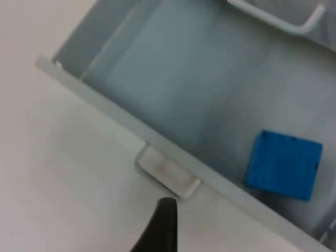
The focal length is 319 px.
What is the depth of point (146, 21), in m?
0.361
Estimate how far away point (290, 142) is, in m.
0.286
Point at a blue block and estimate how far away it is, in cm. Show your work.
Pixel: (283, 166)
Edge pixels: (276, 193), (290, 136)
Apparent span = √((290 - 276)² + (193 - 136)²) = 59 px
Physical span ≈ 5.3 cm
Distance from the camera = focal length × physical span / apparent span = 319 × 5.3 / 59 = 28.7 cm
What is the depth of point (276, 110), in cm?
33.8
